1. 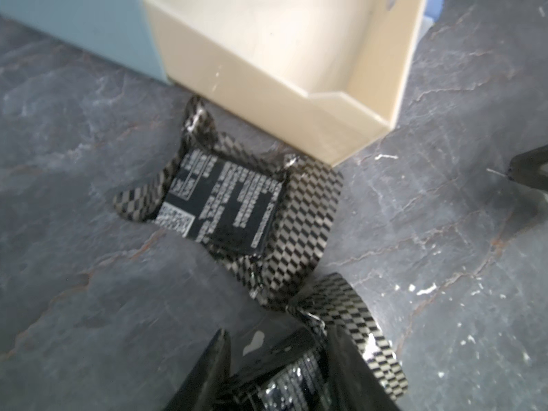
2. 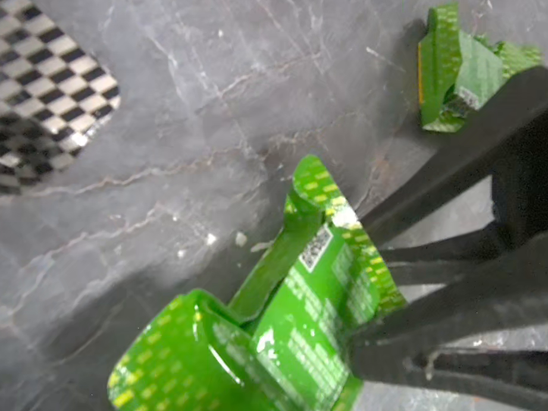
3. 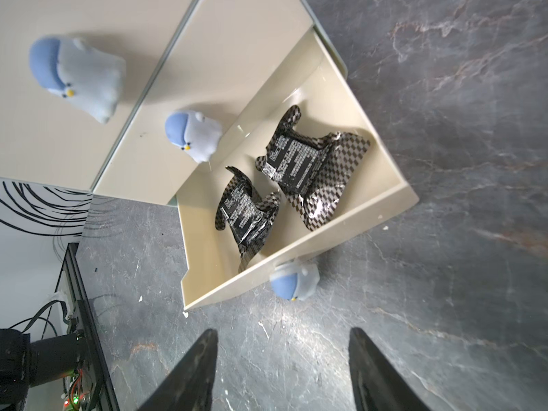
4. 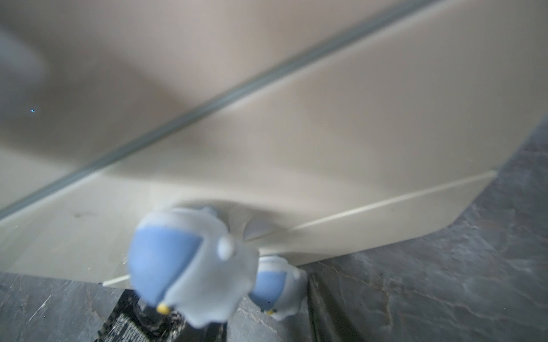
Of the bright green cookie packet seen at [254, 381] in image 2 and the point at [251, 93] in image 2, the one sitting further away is the point at [251, 93] in image 2.
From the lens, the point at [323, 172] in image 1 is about 109 mm away.
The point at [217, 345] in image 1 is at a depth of 82 mm.
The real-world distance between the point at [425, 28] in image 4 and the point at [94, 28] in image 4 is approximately 54 mm.
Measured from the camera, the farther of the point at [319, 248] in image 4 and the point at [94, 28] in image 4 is the point at [319, 248] in image 4.
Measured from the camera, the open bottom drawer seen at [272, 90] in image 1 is 81 mm away.
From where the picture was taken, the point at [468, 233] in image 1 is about 140 mm away.
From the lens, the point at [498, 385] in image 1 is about 129 mm away.
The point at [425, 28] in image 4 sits 33 mm from the camera.
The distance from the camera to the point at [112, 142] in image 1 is 103 mm.
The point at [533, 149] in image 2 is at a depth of 112 mm.
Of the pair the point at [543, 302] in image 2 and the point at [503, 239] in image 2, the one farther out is the point at [503, 239] in image 2.
